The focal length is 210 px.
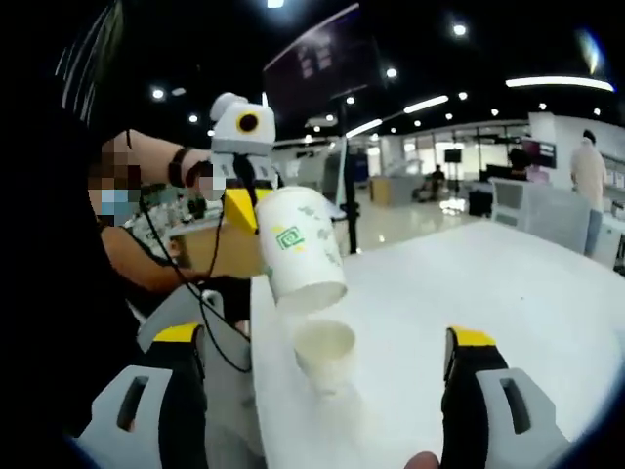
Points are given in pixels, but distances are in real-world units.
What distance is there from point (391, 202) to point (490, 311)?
16.627 ft

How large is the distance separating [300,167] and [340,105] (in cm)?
537.8

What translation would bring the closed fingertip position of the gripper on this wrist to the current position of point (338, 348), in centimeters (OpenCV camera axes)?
(0.6, 6.2, 7.2)

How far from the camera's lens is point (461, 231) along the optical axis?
819 millimetres

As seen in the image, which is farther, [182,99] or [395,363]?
[182,99]

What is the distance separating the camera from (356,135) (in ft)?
16.889

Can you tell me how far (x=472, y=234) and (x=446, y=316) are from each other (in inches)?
24.14

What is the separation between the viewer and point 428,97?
3.429 meters

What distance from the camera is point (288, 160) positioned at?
5.608m

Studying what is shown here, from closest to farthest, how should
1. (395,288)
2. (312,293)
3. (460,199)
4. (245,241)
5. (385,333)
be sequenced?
(312,293) < (385,333) < (395,288) < (245,241) < (460,199)

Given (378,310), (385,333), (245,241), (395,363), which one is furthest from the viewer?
(245,241)

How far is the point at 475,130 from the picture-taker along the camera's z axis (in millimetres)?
4008

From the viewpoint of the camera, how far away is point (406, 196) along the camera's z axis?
504.2cm

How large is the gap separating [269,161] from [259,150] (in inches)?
0.76

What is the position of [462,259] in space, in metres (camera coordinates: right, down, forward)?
(0.456, 0.068, 0.565)

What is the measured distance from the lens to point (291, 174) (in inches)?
225.15

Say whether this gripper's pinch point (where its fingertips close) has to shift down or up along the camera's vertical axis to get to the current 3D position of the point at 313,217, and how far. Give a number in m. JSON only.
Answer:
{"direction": "up", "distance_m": 0.071}

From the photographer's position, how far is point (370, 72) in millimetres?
420

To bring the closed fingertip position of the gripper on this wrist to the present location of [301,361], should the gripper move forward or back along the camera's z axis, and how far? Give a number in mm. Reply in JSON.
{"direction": "forward", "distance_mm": 75}

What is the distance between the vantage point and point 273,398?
23.5 centimetres

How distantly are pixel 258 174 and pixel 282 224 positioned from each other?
10.0cm

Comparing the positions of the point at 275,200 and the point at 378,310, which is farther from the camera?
the point at 378,310

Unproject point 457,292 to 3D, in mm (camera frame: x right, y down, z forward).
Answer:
(328, 131, 416)

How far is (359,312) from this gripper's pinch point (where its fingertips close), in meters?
0.322

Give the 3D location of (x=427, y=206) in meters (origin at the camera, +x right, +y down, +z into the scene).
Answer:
(2.742, -0.834, 4.907)

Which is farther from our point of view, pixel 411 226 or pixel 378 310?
pixel 411 226

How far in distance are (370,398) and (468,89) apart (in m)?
5.003
